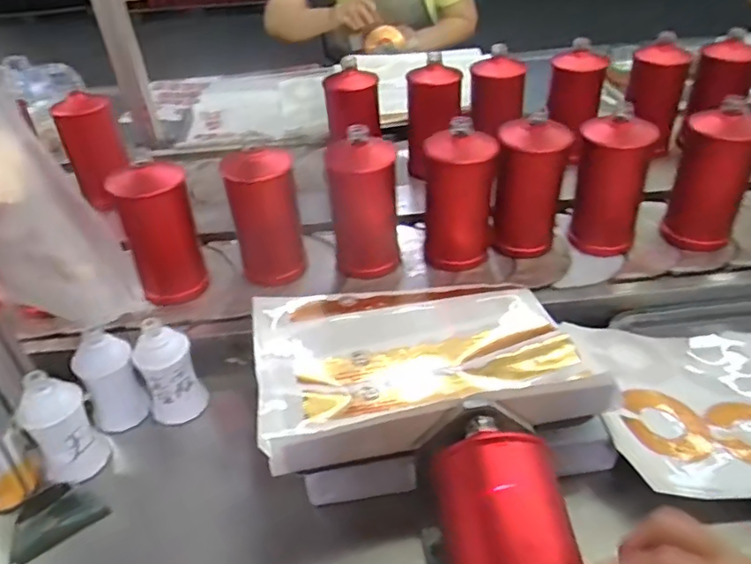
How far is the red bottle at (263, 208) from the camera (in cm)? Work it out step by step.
Endpoints: (253, 148), (273, 286)
Real size ≈ 17.8 cm
Size in the image = √((273 - 253)² + (286 - 148)²) = 139 px
Focal length ≈ 590 px
Depth = focal length × real size / size in the image = 590 × 17.8 / 139 = 75.6 cm
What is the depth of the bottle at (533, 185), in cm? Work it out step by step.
Endpoints: (536, 113), (530, 257)
Real size ≈ 19.1 cm
Size in the image = √((536 - 530)² + (257 - 113)²) = 144 px
Depth = focal length × real size / size in the image = 590 × 19.1 / 144 = 78.3 cm
